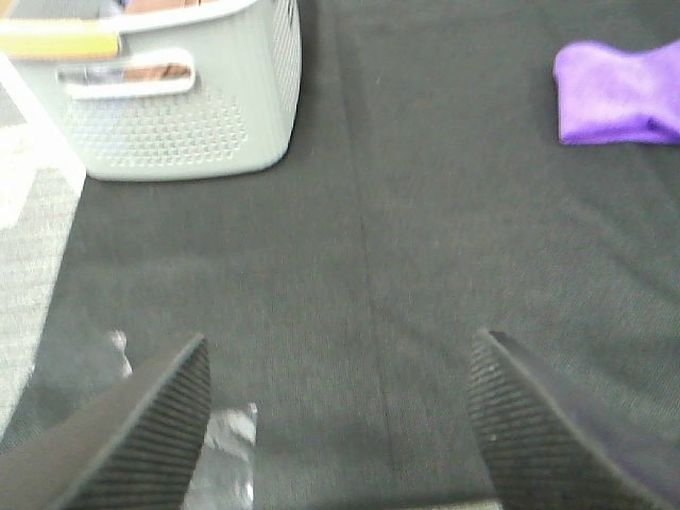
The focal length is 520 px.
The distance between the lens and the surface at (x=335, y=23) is 711 mm.
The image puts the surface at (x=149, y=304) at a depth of 440 mm.
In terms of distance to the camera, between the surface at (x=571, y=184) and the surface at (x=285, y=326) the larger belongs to the surface at (x=571, y=184).
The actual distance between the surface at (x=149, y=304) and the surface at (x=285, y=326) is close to 118 mm.
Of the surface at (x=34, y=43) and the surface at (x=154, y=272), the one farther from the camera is the surface at (x=154, y=272).
